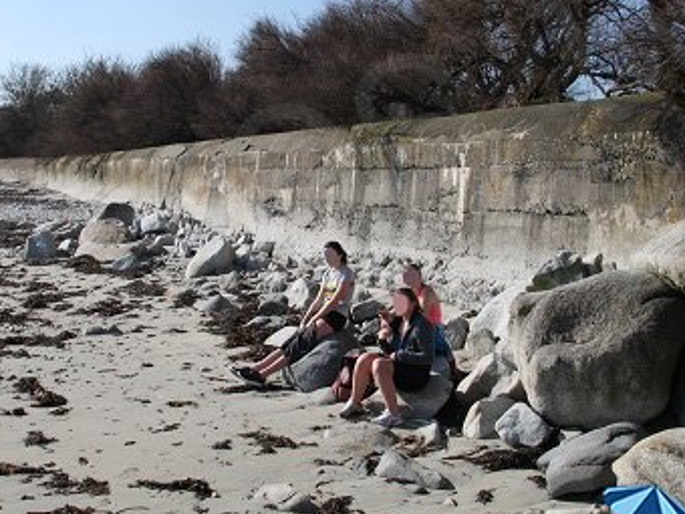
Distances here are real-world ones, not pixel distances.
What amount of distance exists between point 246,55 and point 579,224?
14413 millimetres

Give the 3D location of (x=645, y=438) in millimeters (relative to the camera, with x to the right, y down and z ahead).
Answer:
(1324, 790, 4376)

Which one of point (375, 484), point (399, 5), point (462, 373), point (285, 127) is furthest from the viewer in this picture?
point (285, 127)

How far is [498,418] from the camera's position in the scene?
16.9ft

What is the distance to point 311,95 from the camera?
49.6ft

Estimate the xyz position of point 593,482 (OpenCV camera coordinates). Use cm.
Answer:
(105, 94, 419)

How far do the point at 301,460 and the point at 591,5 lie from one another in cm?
704

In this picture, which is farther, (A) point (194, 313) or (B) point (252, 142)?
(B) point (252, 142)

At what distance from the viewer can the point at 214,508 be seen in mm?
4235

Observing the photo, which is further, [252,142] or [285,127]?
[285,127]

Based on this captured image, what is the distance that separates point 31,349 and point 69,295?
2643 mm

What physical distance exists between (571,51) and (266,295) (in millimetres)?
4346

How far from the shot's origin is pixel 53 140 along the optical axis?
3280 centimetres

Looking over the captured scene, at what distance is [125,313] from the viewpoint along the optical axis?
9.21 meters

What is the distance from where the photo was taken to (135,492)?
4422mm

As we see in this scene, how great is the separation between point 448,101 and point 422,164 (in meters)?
3.82

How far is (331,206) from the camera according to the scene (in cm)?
1130

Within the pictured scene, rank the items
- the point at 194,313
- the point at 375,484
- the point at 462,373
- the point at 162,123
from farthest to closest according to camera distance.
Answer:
the point at 162,123, the point at 194,313, the point at 462,373, the point at 375,484

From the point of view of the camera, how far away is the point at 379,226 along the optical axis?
10.2 meters

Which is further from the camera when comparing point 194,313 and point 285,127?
point 285,127

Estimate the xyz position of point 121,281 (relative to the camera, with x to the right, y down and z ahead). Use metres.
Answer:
(-2.59, 0.29, 11.19)

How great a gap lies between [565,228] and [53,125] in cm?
3077

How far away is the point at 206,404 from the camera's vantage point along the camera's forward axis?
6.04 m
